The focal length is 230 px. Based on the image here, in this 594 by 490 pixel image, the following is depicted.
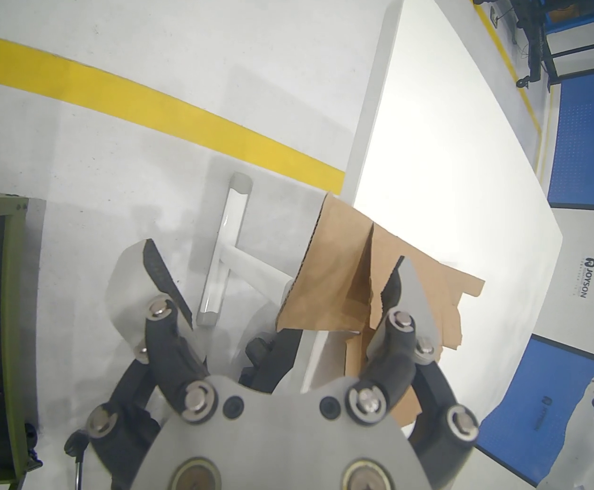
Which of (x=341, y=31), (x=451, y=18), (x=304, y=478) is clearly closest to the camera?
(x=304, y=478)

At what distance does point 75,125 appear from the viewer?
479 millimetres

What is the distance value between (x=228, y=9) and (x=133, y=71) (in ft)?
1.122

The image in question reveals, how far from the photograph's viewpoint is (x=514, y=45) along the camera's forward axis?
1.773 m

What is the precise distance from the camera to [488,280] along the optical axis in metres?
0.331

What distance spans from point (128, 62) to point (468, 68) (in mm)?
727

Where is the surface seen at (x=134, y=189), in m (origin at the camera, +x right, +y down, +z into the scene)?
(-0.430, -0.149, 0.567)

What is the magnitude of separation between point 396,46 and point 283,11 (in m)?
0.863

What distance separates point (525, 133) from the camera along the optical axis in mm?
2162

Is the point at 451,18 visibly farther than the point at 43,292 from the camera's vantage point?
Yes

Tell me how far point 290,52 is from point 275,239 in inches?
25.06

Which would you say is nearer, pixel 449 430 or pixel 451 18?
pixel 449 430

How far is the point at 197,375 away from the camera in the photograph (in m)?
0.066

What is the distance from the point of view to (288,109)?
772 mm

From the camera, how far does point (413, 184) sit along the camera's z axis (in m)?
0.171

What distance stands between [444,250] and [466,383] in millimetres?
340

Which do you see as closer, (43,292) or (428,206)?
(428,206)

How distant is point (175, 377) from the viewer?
63 mm

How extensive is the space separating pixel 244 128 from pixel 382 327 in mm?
758

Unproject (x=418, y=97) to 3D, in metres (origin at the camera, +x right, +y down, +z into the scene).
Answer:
(0.086, -0.104, 0.159)

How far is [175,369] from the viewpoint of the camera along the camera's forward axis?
0.065 meters

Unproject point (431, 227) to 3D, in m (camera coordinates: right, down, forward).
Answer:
(0.115, -0.015, 0.197)

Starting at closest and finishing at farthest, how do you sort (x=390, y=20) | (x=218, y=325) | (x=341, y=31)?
(x=390, y=20)
(x=218, y=325)
(x=341, y=31)
